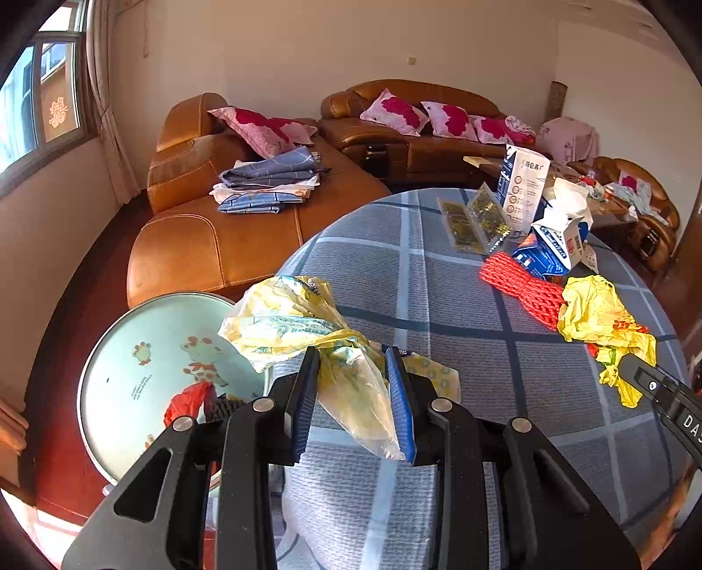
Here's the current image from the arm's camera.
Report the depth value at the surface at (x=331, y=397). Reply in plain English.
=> Around 12 centimeters.
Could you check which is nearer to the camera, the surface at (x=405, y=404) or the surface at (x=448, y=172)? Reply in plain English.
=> The surface at (x=405, y=404).
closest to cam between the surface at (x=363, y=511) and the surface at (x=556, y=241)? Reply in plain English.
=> Closer: the surface at (x=363, y=511)
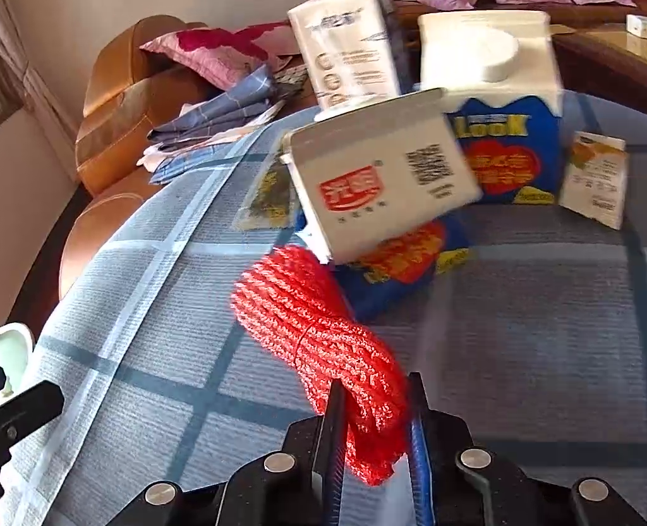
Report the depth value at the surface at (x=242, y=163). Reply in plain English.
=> Around 33 centimeters.
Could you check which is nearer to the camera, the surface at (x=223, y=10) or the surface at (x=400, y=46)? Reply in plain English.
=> The surface at (x=400, y=46).
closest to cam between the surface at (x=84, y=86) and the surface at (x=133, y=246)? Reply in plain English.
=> Closer: the surface at (x=133, y=246)
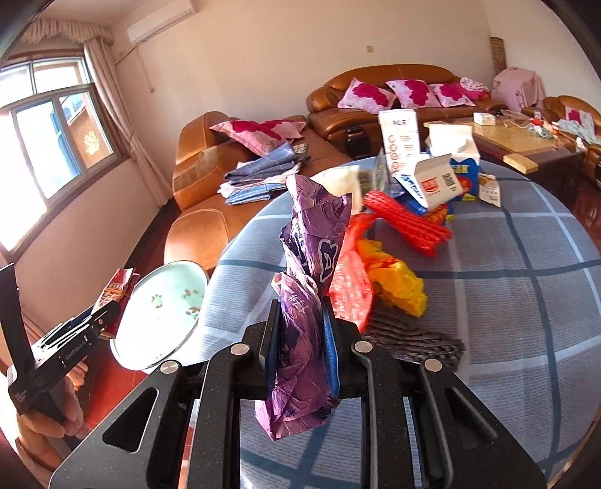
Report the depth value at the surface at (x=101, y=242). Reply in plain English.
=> Around 139 centimeters.
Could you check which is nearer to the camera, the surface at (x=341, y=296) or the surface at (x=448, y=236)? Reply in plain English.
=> The surface at (x=341, y=296).
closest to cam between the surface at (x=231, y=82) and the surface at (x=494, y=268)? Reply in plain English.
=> Closer: the surface at (x=494, y=268)
